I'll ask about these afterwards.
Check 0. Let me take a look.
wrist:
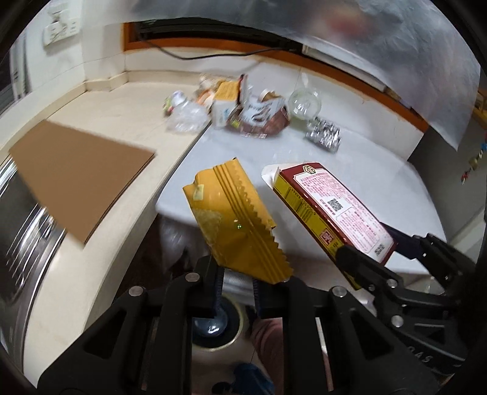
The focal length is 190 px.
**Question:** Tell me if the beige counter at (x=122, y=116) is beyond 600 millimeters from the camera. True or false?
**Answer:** False

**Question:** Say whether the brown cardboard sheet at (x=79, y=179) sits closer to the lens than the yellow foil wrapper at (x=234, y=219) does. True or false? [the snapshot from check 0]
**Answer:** False

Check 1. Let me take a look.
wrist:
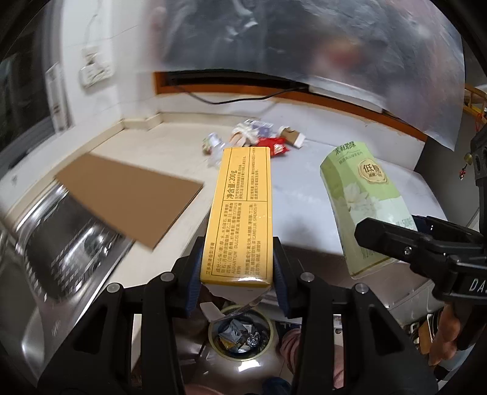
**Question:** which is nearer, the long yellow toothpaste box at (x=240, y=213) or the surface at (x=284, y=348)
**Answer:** The long yellow toothpaste box at (x=240, y=213)

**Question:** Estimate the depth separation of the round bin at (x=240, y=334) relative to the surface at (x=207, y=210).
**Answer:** 341 millimeters

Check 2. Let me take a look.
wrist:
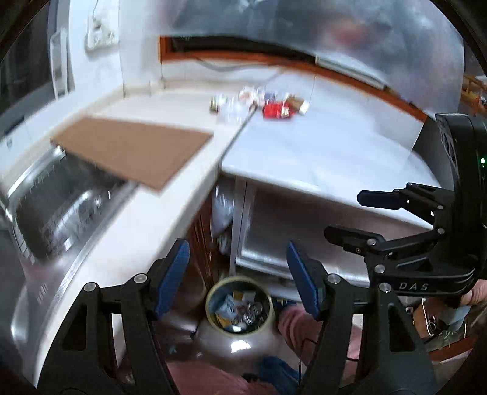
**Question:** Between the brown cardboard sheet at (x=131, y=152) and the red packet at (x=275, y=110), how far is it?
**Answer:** 358 millimeters

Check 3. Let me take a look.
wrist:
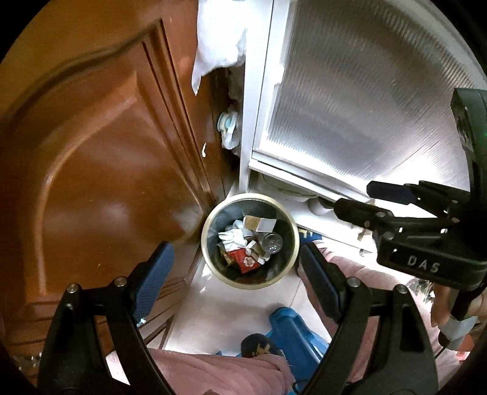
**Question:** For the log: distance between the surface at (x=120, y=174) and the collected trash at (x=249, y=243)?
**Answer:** 478 millimeters

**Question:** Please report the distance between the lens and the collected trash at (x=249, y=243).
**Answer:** 562 millimeters

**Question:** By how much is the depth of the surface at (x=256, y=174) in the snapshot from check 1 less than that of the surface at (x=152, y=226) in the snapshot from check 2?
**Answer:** 74 millimeters

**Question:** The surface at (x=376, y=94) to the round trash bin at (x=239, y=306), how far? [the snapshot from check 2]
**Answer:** 958 millimeters

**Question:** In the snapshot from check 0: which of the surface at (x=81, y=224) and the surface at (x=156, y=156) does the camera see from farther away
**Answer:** The surface at (x=156, y=156)

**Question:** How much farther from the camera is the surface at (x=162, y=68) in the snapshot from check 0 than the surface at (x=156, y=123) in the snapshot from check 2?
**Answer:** 59 millimeters

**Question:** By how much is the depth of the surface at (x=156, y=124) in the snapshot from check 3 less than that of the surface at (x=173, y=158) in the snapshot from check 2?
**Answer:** 132 millimeters

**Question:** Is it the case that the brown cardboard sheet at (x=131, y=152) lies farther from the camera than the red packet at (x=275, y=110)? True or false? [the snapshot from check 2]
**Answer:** False

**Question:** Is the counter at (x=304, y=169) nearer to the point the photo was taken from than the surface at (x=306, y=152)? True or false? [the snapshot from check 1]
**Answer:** True

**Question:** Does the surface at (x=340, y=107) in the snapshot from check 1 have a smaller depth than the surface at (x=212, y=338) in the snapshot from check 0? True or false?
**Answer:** True

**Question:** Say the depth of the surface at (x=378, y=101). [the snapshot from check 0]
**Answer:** 356 millimeters

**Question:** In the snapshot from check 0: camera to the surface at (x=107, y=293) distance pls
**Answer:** 138 millimeters

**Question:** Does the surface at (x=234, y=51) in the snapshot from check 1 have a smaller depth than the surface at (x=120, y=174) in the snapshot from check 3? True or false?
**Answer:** False

